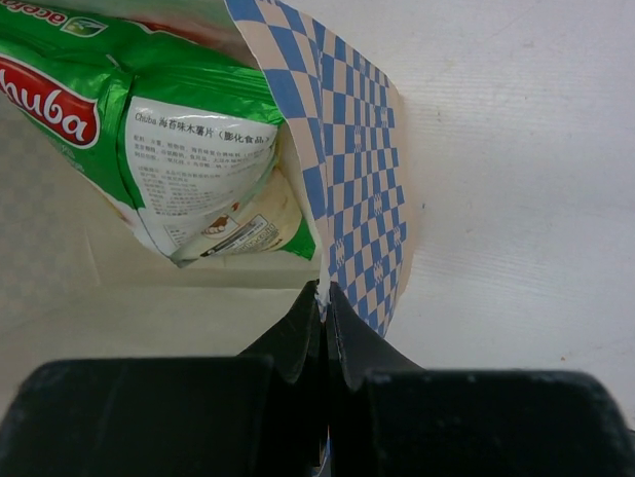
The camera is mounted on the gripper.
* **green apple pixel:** green apple not found
* **can see the green packet:** true
* **camera range to the point at (265, 98) (centimeters):** 17.3
